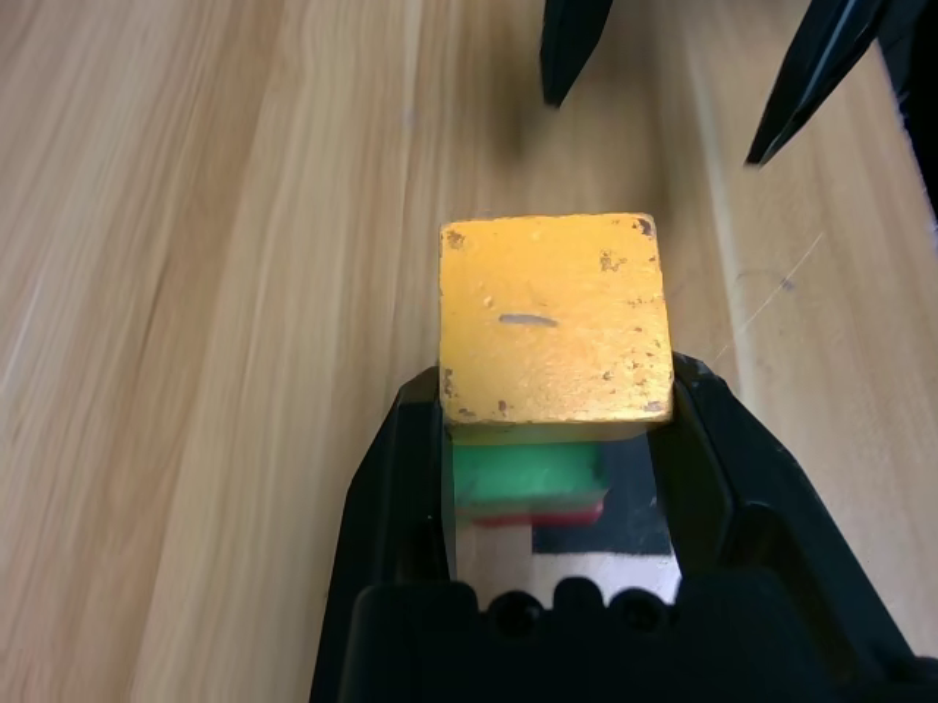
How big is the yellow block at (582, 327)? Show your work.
Physical size ~ 4.3 cm
Edge pixels: (441, 333), (667, 325)
Size in the image = sqrt((667 - 441)**2 + (333 - 325)**2) = 226 px
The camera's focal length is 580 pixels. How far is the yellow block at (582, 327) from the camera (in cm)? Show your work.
Depth = focal length * physical size / size in the image = 580 * 4.3 / 226 = 11.0 cm
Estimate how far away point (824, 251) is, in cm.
24.3
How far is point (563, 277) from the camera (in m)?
0.12
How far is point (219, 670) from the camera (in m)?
0.20
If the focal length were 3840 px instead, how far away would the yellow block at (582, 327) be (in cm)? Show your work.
Depth = focal length * physical size / size in the image = 3840 * 4.3 / 226 = 73.1 cm
